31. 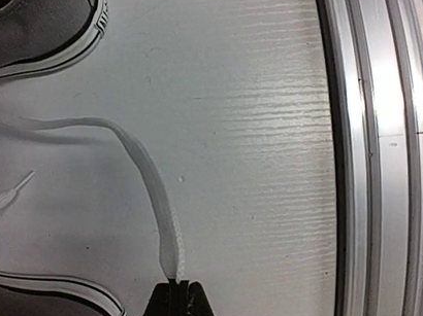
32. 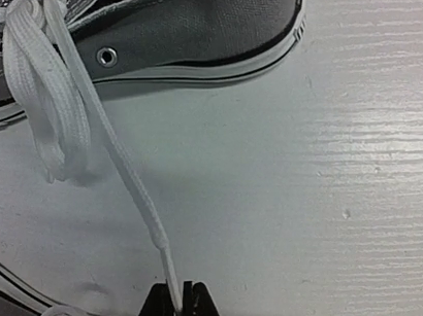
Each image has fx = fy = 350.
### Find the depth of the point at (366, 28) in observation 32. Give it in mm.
Approximately 151 mm

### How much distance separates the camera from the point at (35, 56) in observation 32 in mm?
Approximately 103 mm

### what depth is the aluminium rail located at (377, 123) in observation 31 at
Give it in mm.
Approximately 197 mm

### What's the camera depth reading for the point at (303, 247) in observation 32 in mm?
Approximately 152 mm

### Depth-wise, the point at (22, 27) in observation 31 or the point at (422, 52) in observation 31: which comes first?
The point at (22, 27) in observation 31

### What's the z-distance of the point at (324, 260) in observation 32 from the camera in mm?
Approximately 150 mm

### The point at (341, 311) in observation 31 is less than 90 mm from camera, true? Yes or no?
No

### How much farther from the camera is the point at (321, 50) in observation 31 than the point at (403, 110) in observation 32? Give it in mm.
60 mm

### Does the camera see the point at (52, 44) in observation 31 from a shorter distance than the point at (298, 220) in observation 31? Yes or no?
Yes

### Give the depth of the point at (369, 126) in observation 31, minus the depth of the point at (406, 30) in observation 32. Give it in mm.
51 mm

